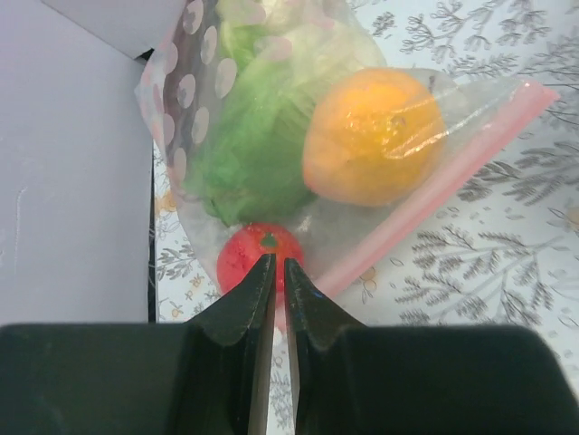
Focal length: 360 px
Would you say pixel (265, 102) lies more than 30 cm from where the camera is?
No.

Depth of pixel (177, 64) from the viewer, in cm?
30.1 cm.

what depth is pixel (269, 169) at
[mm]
239 mm.

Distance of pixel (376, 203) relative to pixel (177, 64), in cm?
21.6 cm.

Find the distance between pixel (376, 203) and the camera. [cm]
19.4 cm.

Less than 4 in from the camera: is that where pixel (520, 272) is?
No.

